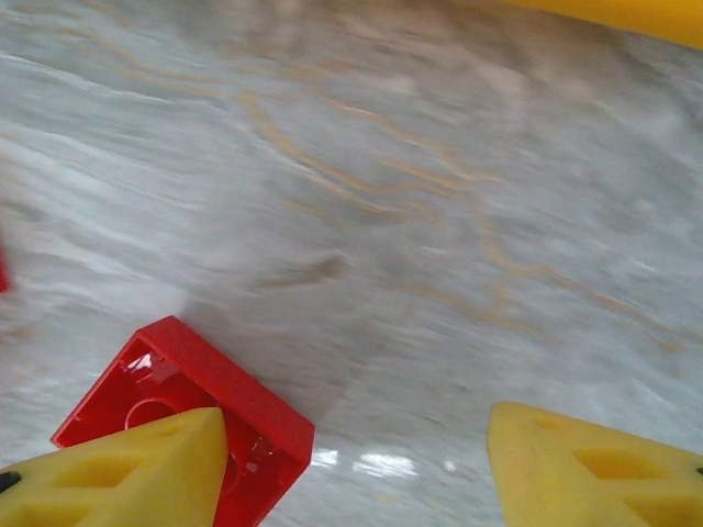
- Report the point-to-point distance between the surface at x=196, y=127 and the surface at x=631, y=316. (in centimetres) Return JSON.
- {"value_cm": 12.8}
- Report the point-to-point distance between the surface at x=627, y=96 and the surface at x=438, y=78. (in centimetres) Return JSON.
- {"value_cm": 5.1}
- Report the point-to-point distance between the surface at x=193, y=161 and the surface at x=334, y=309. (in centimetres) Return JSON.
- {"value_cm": 5.4}
